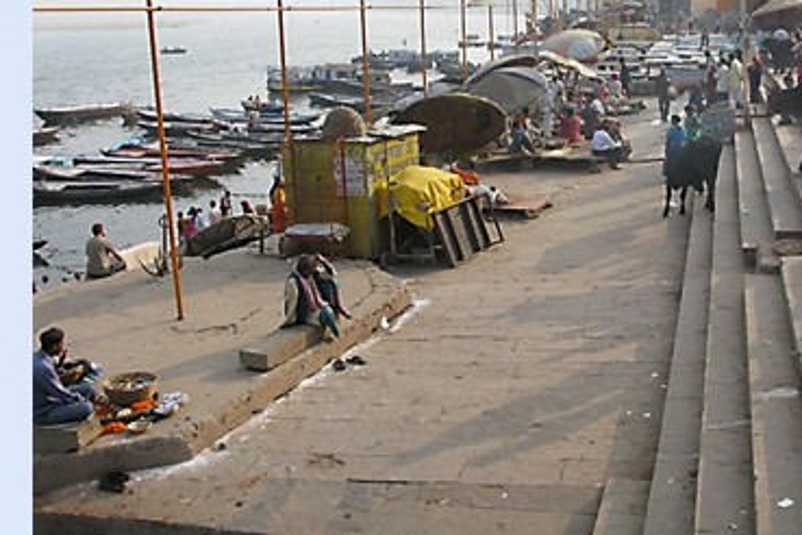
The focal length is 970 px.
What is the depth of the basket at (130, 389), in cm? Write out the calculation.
Edges: (104, 396), (157, 378)
Actual size ≈ 38.2 cm
Size in pixels = sqrt((157 - 104)^2 + (396 - 378)^2) = 56 px
Depth = focal length * actual size / size in pixels = 970 * 38.2 / 56 = 661.7 cm
